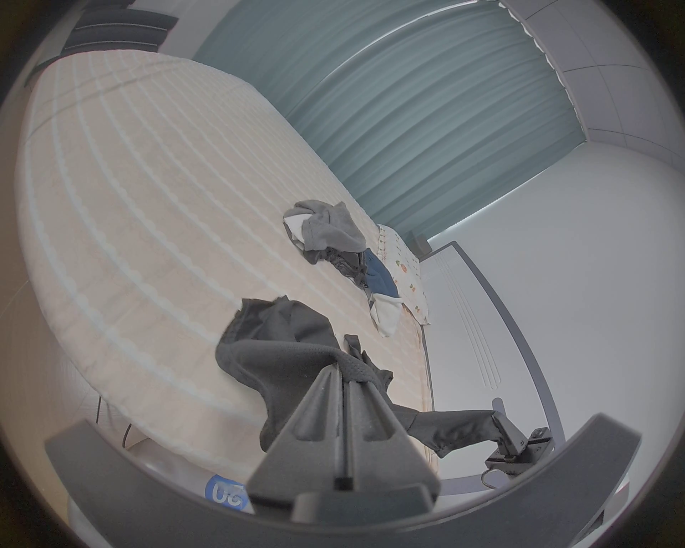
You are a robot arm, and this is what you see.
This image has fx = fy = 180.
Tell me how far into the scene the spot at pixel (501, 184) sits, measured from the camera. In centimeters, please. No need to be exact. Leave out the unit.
125
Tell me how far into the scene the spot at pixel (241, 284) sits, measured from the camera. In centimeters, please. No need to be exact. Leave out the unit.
31
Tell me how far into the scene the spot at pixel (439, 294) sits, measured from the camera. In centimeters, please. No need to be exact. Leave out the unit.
104
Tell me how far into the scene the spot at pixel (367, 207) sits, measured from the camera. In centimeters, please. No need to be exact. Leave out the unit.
164
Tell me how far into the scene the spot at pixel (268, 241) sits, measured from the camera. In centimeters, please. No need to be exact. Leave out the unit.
41
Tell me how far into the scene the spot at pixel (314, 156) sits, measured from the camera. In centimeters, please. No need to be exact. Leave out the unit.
110
